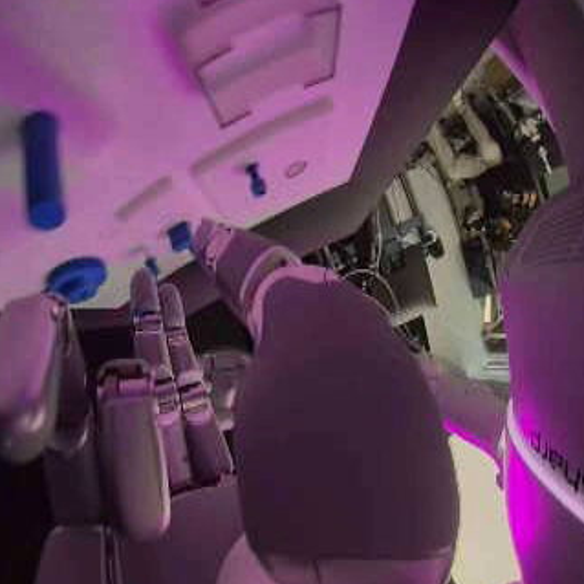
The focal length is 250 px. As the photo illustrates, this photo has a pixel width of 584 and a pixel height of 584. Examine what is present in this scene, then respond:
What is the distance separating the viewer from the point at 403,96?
19.8 centimetres

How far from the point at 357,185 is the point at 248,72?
302 millimetres

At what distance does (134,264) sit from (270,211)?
0.570 ft

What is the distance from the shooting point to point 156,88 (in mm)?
95

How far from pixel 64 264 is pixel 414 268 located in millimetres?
1756

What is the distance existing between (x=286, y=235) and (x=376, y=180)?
17.2cm

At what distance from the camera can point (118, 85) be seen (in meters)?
0.080

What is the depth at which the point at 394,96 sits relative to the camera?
0.194 meters

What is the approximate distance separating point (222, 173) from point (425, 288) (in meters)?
1.689

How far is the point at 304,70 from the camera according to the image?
11.4cm

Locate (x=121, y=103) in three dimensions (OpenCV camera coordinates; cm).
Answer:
(-7.7, -7.8, 8.9)

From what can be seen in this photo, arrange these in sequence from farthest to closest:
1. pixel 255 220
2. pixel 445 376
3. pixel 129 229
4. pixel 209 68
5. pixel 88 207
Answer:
pixel 445 376
pixel 255 220
pixel 129 229
pixel 88 207
pixel 209 68

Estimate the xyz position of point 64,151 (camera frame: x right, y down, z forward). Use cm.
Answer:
(-11.1, -6.5, 8.5)

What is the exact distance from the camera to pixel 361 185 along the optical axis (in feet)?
1.245

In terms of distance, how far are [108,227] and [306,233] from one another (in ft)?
1.267

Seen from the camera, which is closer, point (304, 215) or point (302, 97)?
point (302, 97)

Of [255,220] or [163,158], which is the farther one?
[255,220]

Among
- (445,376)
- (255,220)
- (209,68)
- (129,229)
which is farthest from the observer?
(445,376)

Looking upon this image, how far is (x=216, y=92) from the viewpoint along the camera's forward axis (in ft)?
0.331

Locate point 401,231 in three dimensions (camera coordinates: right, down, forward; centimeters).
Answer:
(72.9, -32.9, 157.2)

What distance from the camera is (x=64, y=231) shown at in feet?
0.427

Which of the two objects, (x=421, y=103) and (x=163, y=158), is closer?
(x=163, y=158)

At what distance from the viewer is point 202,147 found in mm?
152
